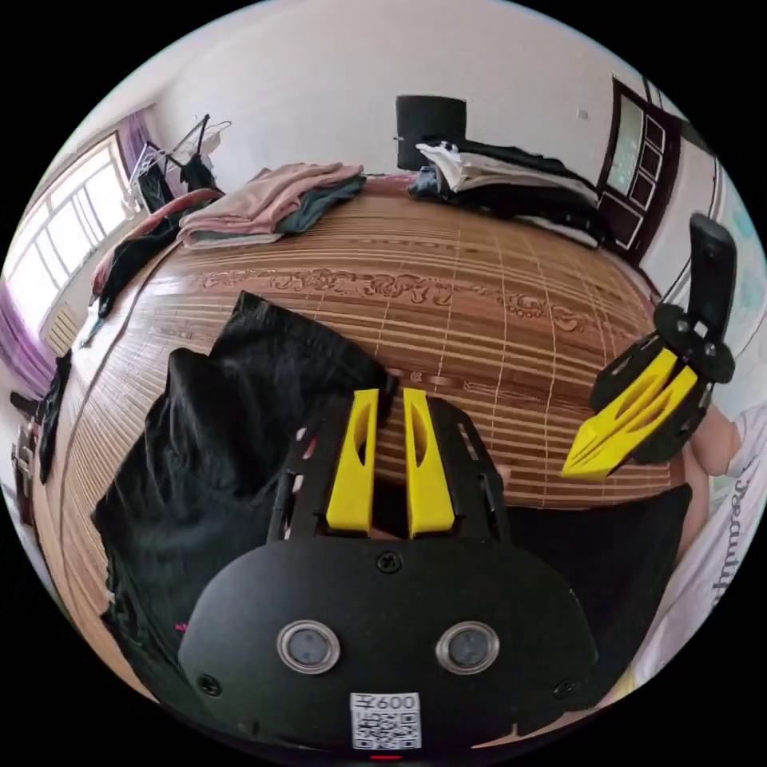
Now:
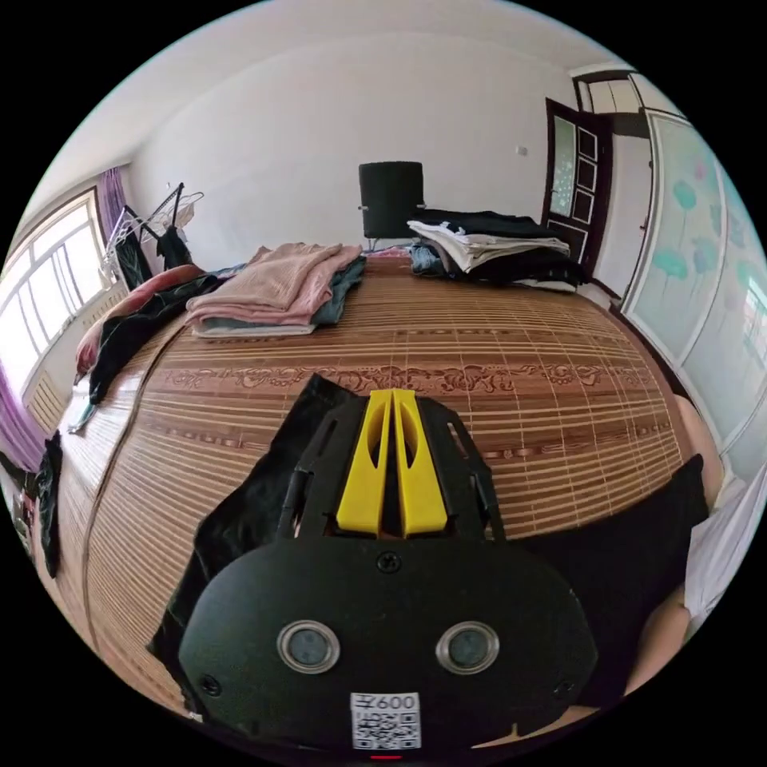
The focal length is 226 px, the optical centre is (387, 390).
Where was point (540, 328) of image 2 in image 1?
[523, 257]
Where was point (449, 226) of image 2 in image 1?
[446, 145]
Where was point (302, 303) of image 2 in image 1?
[265, 212]
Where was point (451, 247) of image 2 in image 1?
[445, 166]
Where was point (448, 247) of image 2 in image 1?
[443, 166]
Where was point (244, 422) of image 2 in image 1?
[197, 316]
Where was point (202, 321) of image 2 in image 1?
[190, 235]
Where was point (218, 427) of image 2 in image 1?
[180, 322]
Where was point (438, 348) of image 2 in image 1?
[380, 255]
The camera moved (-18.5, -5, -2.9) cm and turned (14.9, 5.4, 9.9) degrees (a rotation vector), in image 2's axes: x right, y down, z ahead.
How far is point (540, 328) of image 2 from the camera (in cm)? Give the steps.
Same point in image 1: (523, 257)
Lens distortion: too large to triangulate
Depth by eye ≈ 48.2 cm
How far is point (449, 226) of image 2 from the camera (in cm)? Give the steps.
Same point in image 1: (446, 145)
Lens distortion: too large to triangulate
Depth by eye ≈ 59.3 cm
